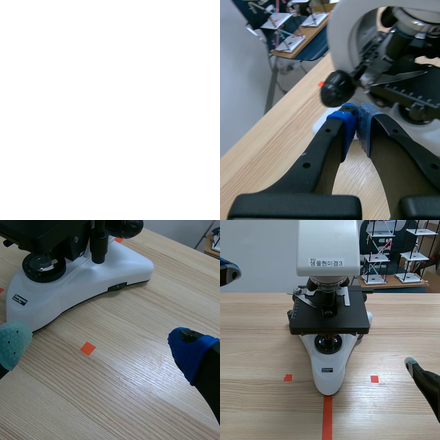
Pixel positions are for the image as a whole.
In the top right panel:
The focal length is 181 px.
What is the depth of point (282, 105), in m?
0.501
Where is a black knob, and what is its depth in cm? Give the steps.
Location: (335, 88)
Edges: (326, 79), (347, 100)
Size in pixels = sqrt((347 - 326)^2 + (100 - 79)^2) = 30 px
Actual size: about 5.0 cm
Distance = focal length * actual size / size in pixels = 181 * 5.0 / 30 = 30.2 cm
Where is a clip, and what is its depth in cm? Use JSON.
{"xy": [394, 78], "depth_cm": 21.5}
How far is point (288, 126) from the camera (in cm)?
45.3
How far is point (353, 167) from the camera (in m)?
0.358
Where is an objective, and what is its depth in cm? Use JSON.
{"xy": [401, 43], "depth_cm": 19.4}
